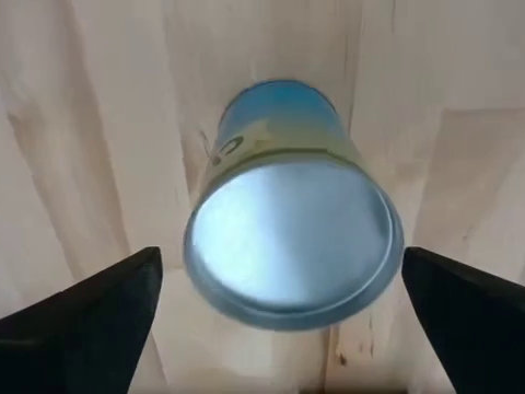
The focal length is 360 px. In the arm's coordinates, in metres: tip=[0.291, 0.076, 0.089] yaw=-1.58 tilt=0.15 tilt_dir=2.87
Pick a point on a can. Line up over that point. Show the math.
Can: at (283, 236)
Where the gripper would land: (289, 248)
Gap right in the image ~ -0.002 m
Gap up in the image ~ 0.004 m
Image right, in the arm's axes = (cos(yaw), sin(yaw)) = (cos(-1.58), sin(-1.58)) = (-0.009, -1.000)
Image up, in the arm's axes = (-sin(yaw), cos(yaw)) = (1.000, -0.009)
Move = gap right * image right + gap up * image up = -0.002 * (-0.009, -1.000) + 0.004 * (1.000, -0.009) = (0.004, 0.002) m
Goal = tip + move = (0.291, 0.076) + (0.004, 0.002) = (0.295, 0.078) m
Distance to move = sqrt(0.004**2 + 0.002**2) = 0.004 m
Lined up already (within 0.02 m)? 0.004 < 0.02, so yes
